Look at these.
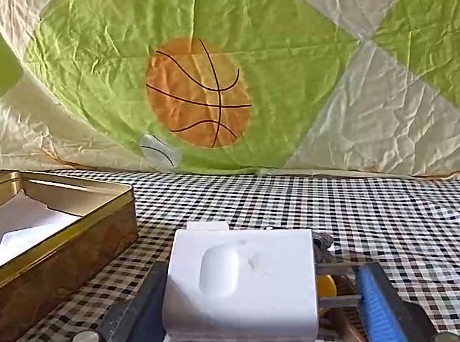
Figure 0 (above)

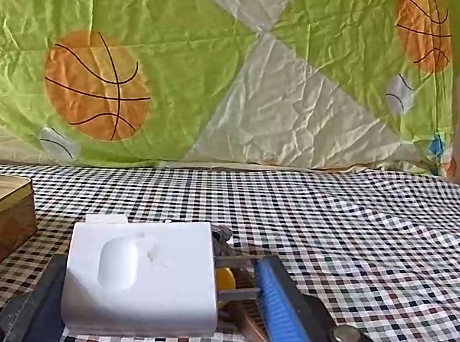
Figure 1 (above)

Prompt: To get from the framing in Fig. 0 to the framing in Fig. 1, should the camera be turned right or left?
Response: Right

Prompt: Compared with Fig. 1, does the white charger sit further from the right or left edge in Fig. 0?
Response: Left

